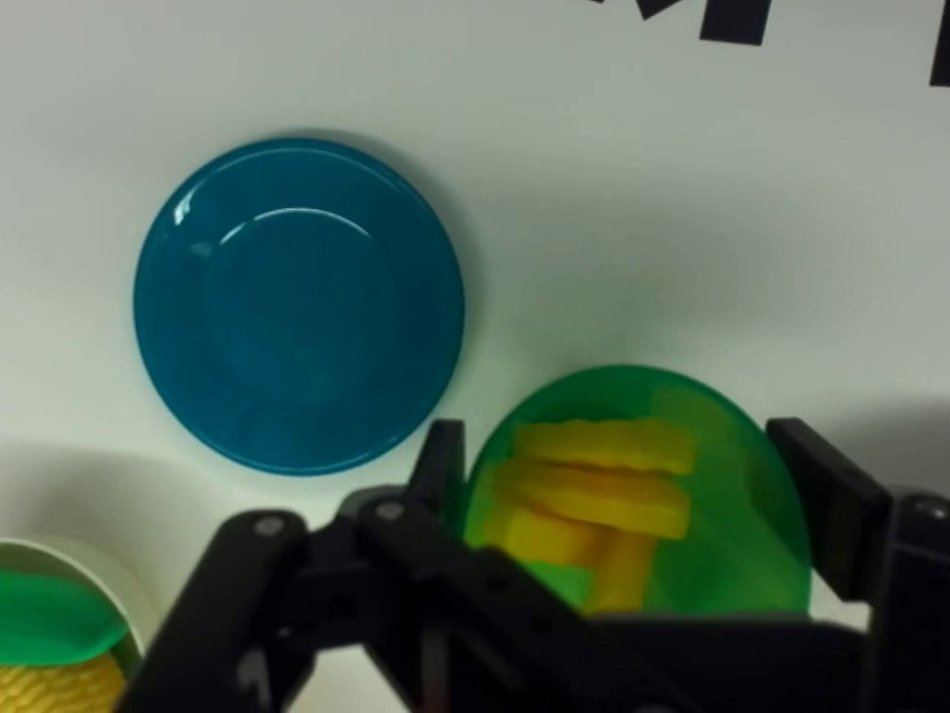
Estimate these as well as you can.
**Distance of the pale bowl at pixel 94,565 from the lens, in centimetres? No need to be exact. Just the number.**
21

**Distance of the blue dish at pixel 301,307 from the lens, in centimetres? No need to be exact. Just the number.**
22

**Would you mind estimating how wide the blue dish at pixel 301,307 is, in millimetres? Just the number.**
98

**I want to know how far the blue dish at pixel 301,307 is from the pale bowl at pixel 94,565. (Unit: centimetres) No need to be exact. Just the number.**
9

